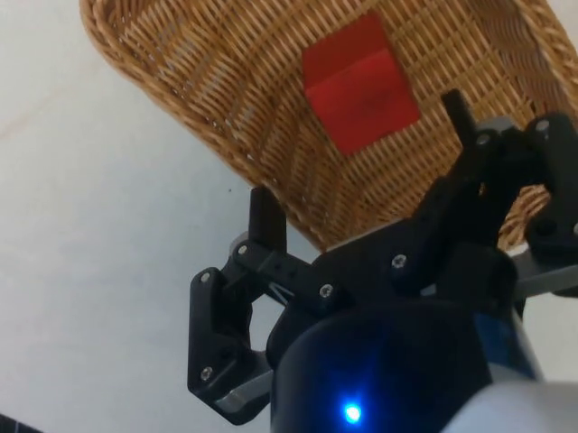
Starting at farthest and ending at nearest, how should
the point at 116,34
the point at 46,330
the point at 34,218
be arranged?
the point at 46,330
the point at 34,218
the point at 116,34

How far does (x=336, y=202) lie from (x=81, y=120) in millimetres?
186

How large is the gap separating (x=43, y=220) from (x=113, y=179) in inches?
3.03

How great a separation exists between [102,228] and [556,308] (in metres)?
0.42

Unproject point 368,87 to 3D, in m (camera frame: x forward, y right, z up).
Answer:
(0.290, 0.041, 0.073)

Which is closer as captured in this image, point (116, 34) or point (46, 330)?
point (116, 34)

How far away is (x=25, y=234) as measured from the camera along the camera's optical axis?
45.5cm

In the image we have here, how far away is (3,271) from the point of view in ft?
1.59

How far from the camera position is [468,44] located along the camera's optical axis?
333 mm

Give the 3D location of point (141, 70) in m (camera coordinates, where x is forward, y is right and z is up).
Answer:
(0.292, -0.079, 0.082)

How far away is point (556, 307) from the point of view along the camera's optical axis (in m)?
0.52

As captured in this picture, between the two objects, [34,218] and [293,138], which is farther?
[34,218]

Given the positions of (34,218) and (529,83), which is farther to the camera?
(34,218)

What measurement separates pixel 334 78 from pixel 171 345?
1.199ft

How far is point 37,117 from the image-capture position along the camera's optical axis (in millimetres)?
381

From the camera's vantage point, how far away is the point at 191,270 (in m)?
0.48

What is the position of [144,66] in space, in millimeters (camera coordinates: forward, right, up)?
(295, -78, 86)

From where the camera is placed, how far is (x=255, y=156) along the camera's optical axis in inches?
13.30

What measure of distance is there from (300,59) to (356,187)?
4.26 inches

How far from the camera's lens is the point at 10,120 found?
0.38m

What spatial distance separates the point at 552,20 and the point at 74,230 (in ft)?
1.21

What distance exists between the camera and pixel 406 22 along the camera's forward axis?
323 mm

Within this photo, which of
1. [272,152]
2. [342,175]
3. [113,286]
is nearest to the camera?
[272,152]
